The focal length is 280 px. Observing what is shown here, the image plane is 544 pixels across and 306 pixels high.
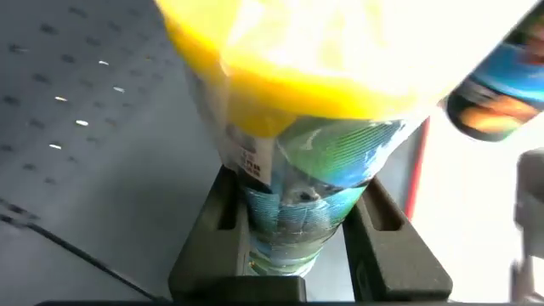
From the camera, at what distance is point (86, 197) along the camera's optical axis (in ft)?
0.811

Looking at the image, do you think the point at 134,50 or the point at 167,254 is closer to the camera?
the point at 167,254

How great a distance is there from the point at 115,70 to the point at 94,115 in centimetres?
4.8

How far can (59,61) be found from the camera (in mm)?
222

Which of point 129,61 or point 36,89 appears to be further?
point 129,61

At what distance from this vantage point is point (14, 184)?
0.221 meters

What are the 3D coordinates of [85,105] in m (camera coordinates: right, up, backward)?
(-0.169, 0.050, -0.255)

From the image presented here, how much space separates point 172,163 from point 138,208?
50mm

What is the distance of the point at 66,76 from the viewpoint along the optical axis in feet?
0.759

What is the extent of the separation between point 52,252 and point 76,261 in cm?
2.2

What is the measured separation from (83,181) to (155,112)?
96 millimetres

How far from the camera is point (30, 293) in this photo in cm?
20.7

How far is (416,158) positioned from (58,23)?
33.1cm

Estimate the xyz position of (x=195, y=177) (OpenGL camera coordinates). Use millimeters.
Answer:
(-70, -16, -261)

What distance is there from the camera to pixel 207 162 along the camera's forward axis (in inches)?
10.64

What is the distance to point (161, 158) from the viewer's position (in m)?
0.270

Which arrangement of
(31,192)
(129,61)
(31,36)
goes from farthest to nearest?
(129,61) > (31,192) > (31,36)

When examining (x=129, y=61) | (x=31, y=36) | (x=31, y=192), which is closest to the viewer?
(x=31, y=36)

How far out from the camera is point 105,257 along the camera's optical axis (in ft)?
0.725

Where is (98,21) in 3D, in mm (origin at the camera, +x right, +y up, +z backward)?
(-149, 120, -241)

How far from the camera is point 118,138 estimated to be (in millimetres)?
280

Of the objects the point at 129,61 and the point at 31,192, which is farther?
the point at 129,61

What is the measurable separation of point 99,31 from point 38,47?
0.053 meters
